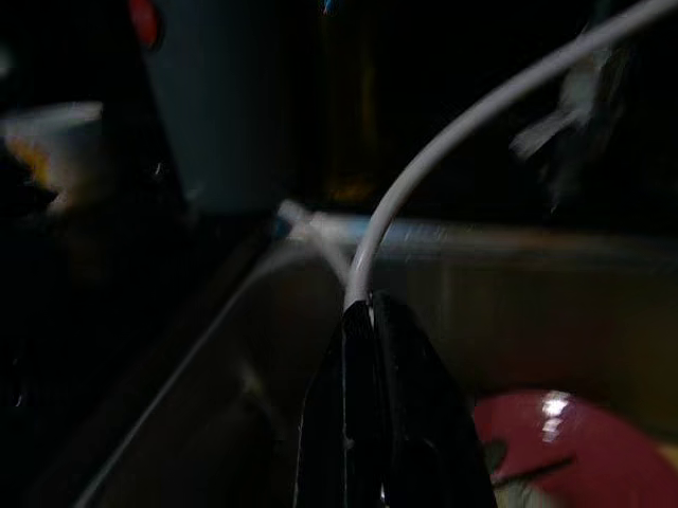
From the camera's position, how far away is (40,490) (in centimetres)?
18.2

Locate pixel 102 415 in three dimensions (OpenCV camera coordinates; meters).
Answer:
(-0.118, 0.086, 0.213)

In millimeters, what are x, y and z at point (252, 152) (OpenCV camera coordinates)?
(-69, -77, 356)

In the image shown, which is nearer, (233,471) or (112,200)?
(233,471)

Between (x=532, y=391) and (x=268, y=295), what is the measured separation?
0.27 metres

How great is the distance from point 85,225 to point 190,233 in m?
0.11

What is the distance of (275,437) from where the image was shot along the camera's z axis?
1.237ft

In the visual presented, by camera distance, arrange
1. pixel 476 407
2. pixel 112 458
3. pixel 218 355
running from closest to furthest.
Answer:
pixel 112 458 < pixel 218 355 < pixel 476 407

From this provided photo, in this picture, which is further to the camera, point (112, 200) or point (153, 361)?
point (112, 200)

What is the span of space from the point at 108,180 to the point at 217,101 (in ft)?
0.56

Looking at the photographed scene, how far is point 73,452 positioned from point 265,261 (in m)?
0.20

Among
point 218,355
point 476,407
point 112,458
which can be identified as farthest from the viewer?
point 476,407

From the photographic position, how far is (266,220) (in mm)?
390

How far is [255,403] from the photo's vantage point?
34.6 cm

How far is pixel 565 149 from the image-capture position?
0.34 m

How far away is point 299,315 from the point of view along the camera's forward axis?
0.38m

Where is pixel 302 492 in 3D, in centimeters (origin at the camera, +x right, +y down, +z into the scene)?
(-0.5, 3.6, 6.1)

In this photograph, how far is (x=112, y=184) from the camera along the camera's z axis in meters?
0.43

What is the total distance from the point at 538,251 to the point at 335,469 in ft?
1.07

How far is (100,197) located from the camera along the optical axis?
1.377 ft

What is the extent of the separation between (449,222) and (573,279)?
109 millimetres

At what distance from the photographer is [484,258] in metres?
0.35

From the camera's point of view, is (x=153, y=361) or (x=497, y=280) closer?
(x=153, y=361)
